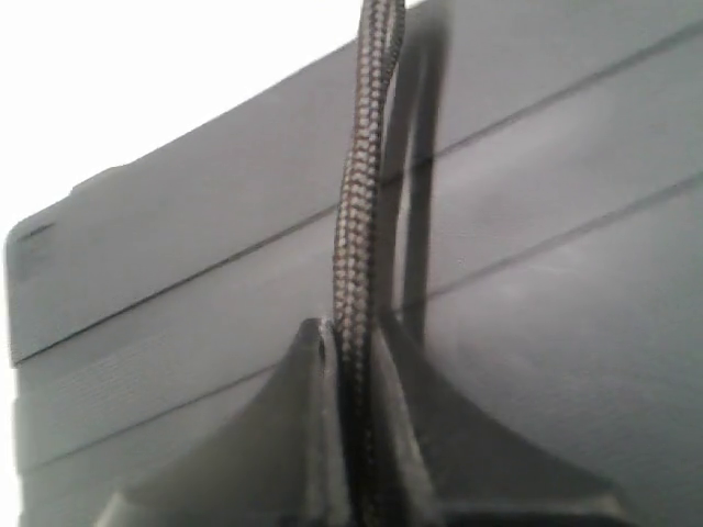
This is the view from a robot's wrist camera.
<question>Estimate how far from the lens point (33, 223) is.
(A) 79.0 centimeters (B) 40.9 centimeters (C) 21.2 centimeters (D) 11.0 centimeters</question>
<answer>(C)</answer>
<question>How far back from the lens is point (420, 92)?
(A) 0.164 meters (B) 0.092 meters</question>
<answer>(A)</answer>
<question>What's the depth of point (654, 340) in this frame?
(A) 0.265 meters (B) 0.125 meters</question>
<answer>(B)</answer>
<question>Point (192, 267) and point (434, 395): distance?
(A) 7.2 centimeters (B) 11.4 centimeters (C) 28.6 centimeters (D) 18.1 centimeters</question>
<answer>(B)</answer>
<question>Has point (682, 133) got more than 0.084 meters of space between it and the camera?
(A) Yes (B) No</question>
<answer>(A)</answer>
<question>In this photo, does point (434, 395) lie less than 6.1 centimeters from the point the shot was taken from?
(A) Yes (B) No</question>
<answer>(B)</answer>
